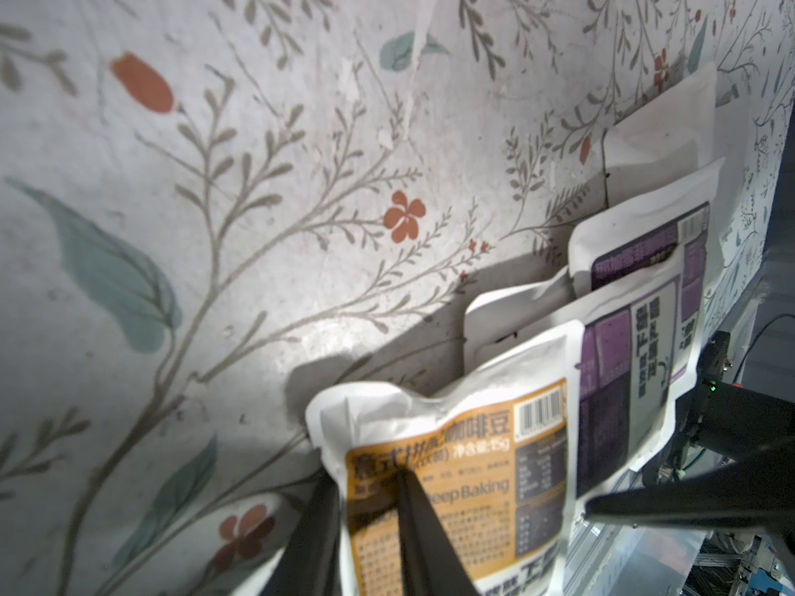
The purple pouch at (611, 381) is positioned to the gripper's right.
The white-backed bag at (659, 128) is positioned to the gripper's right.
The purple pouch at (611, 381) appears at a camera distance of 5.0 inches.
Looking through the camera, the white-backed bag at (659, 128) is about 6.1 inches away.
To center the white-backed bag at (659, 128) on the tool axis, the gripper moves 5.4 inches to the right and 3.3 inches up.
